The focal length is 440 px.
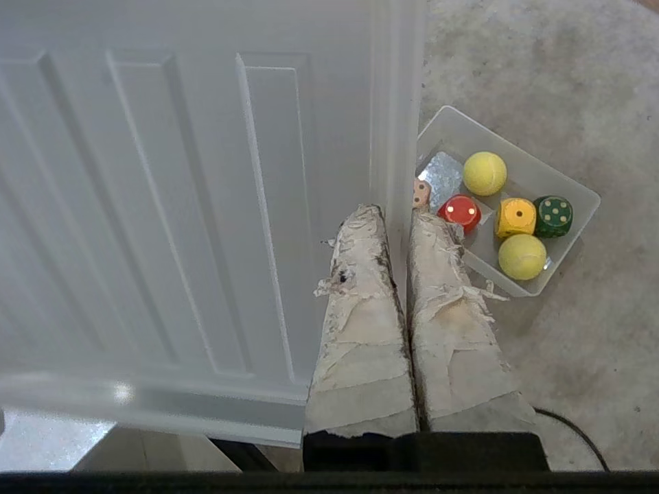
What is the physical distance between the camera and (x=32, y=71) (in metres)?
0.134

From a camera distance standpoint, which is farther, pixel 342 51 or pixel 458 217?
pixel 458 217

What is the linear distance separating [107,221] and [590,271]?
66.3 cm

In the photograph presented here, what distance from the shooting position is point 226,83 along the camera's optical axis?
0.414 ft

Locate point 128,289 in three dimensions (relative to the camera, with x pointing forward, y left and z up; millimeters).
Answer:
(181, 80, -17)

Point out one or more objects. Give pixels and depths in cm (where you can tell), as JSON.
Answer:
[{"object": "ribbed translucent lid", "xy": [121, 205], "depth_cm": 15.7}, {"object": "clear box", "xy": [534, 175]}, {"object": "tan die", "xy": [421, 193]}]

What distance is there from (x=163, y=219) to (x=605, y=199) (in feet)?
2.299

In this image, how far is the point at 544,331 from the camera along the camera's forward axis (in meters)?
0.617

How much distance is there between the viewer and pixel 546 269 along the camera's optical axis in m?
0.604

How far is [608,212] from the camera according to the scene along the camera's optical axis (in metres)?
0.651

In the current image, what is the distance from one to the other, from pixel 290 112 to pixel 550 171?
58.2 cm

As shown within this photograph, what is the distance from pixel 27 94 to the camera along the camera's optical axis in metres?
0.139

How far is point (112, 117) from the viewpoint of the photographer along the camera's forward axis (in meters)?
0.139

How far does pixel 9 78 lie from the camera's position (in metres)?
0.137

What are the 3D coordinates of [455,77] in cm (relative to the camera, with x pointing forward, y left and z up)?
(75.2, -21.9, 29.4)

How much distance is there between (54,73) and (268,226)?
7.6cm

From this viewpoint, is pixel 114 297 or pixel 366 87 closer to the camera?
pixel 366 87

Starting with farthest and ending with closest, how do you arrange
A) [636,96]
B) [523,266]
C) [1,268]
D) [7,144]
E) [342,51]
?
[636,96] → [523,266] → [1,268] → [7,144] → [342,51]
